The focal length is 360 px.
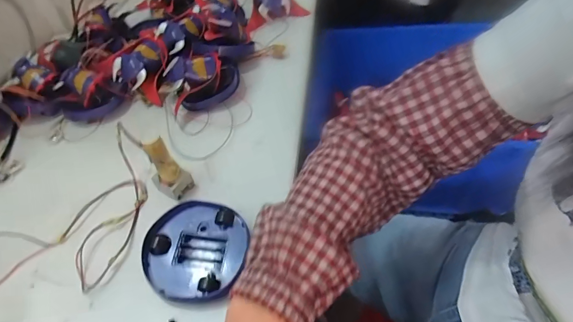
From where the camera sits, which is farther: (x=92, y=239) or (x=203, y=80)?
(x=203, y=80)

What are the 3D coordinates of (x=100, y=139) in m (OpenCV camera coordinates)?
(-0.281, -0.033, 0.523)

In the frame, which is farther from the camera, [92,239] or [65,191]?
[65,191]

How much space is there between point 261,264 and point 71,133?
432mm

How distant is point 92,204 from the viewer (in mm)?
440

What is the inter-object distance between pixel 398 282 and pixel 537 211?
11.48 inches

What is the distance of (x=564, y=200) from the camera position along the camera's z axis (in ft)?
0.831

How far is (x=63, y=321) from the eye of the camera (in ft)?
1.151

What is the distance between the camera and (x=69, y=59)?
606 millimetres

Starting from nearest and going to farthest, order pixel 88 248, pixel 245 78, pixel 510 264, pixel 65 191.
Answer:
1. pixel 510 264
2. pixel 88 248
3. pixel 65 191
4. pixel 245 78

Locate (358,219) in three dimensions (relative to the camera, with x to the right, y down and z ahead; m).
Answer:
(0.060, 0.050, 0.309)

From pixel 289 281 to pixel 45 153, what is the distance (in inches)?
18.19

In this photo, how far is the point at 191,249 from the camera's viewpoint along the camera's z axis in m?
0.382

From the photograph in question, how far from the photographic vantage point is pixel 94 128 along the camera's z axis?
54.5cm

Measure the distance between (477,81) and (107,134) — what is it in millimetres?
482

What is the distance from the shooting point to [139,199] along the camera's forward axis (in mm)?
447

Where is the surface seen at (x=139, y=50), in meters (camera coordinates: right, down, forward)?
(-0.235, -0.176, 0.556)

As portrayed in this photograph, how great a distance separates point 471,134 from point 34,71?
621mm

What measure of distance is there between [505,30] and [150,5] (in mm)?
680

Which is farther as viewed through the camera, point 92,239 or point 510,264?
point 92,239

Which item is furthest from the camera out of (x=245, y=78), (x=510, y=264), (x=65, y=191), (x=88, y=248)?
(x=245, y=78)

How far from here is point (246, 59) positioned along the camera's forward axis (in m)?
0.604

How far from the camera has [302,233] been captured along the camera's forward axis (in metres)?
0.273
